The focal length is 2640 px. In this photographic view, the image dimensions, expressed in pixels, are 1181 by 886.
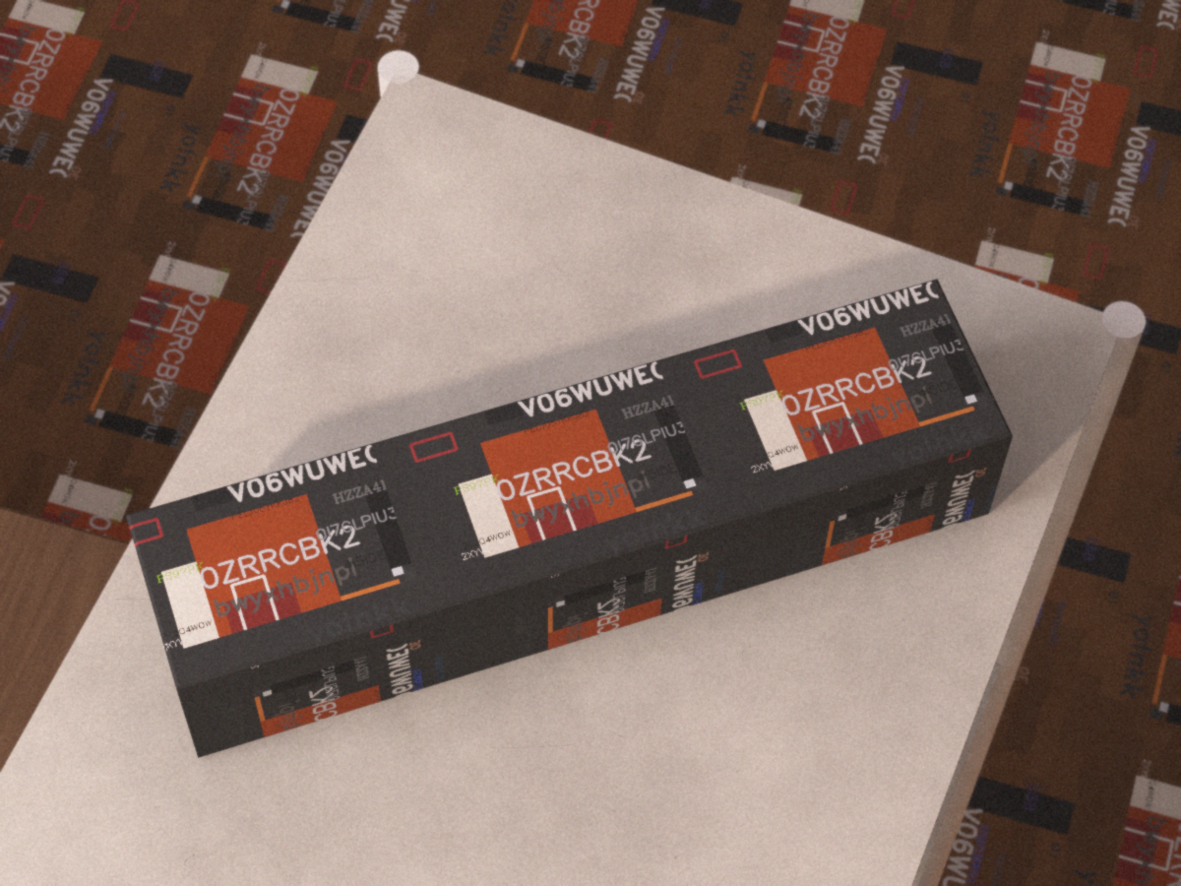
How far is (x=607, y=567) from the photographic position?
58.7 centimetres

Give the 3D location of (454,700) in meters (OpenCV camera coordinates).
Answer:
(-0.031, 0.059, 0.610)

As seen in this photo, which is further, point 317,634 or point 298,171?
point 298,171

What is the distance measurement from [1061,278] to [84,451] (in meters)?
0.715

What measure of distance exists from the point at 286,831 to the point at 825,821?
0.121 meters

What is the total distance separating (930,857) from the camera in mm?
988

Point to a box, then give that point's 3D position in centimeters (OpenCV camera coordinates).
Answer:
(568, 514), at (-0.5, 1.6, 58.8)

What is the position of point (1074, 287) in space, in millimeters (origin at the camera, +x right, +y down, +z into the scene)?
(353, -113, 1927)

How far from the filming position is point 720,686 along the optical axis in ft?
2.008

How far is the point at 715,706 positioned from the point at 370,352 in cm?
12.6

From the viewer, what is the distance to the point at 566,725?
607 mm

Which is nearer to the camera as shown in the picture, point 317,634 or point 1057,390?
point 317,634

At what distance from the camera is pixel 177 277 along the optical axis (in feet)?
6.312

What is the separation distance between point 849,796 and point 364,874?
0.111m

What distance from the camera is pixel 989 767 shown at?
1.745 m

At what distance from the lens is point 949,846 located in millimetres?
977

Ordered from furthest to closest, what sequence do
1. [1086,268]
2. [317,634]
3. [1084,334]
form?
[1086,268] > [1084,334] > [317,634]

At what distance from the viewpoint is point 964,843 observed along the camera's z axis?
1.719 meters
